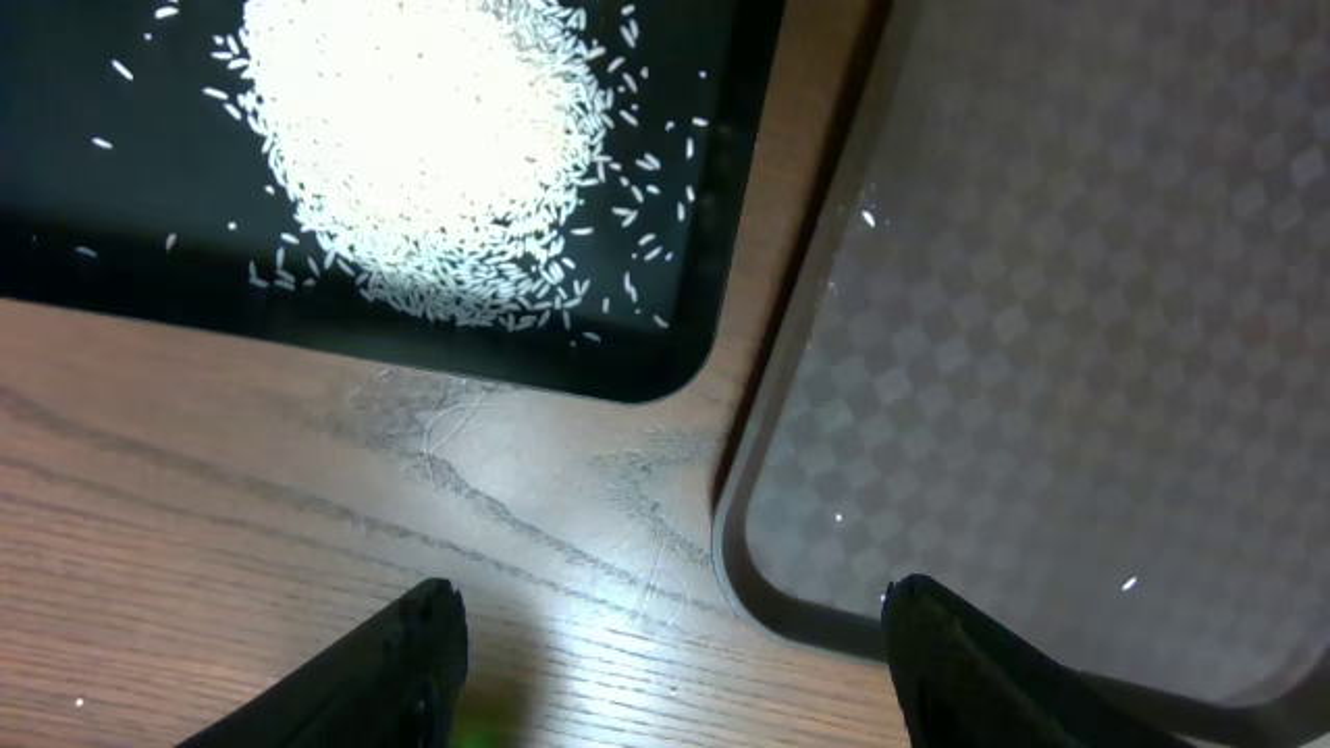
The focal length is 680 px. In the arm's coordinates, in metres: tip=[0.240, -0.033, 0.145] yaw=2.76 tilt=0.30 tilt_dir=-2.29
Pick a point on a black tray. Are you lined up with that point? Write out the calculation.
Black tray: at (177, 183)
Where the gripper would land: (626, 405)
Offset right in the image: about -0.147 m
Offset up in the image: about 0.071 m
Image right, in the arm's axes = (cos(yaw), sin(yaw)) = (cos(2.76), sin(2.76)) = (-0.928, 0.372)
Image up, in the arm's axes = (-sin(yaw), cos(yaw)) = (-0.372, -0.928)
Move = offset right * image right + offset up * image up = -0.147 * (-0.928, 0.372) + 0.071 * (-0.372, -0.928) = (0.110, -0.121) m
Target = tip + move = (0.240, -0.033) + (0.110, -0.121) = (0.350, -0.154) m
Length of the move = sqrt(0.110^2 + (-0.121)^2) = 0.164 m
Lined up (within 0.02 m)? 0.164 >= 0.02, so no
